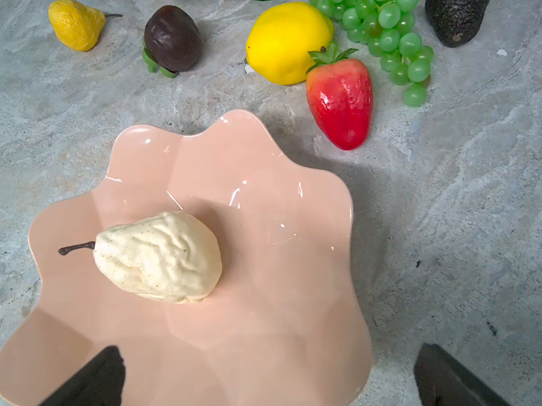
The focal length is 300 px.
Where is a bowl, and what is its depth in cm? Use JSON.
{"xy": [291, 344], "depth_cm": 20.7}
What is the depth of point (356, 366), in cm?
15.8
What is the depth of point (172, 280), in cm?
20.1
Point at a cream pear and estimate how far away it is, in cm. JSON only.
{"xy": [161, 256], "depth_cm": 20.1}
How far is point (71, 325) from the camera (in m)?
0.227
